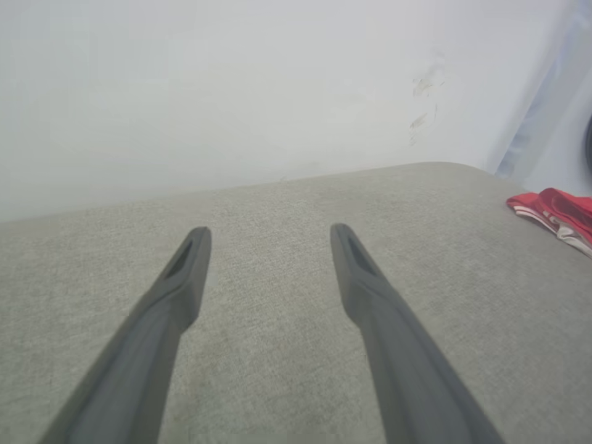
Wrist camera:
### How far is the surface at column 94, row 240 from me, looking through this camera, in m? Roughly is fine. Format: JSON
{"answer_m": 0.25}

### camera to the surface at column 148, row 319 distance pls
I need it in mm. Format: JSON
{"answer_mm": 66}

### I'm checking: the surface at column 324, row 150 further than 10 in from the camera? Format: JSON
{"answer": true}

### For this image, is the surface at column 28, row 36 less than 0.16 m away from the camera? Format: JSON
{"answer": false}

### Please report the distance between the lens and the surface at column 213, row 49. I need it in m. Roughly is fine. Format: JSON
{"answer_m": 0.42}

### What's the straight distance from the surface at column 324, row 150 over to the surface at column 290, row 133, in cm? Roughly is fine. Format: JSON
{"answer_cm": 9}

